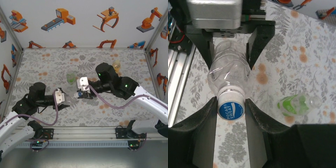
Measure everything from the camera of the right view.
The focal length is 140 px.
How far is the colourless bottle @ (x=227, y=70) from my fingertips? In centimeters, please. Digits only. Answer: 6.5
